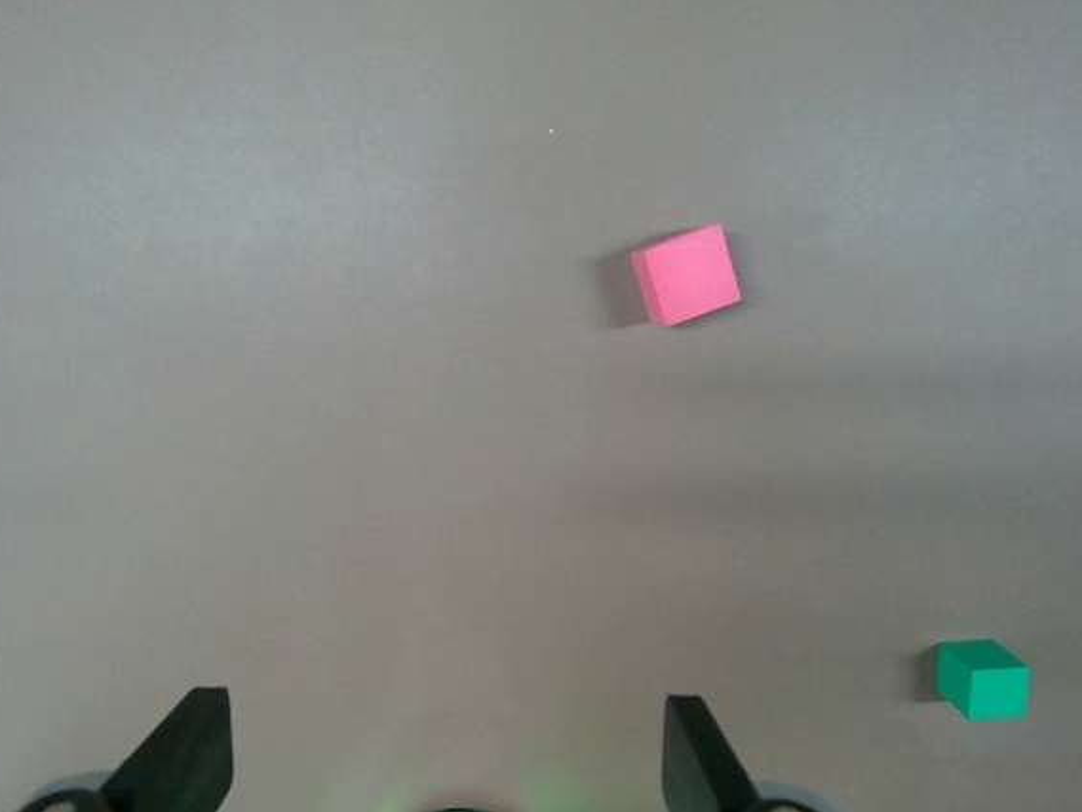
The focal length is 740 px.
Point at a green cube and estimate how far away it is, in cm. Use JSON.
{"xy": [984, 679], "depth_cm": 63.5}
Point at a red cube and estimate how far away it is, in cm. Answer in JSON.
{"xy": [689, 276], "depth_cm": 54.7}
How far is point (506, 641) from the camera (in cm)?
68.7
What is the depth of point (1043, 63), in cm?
55.9
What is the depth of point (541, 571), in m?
0.669
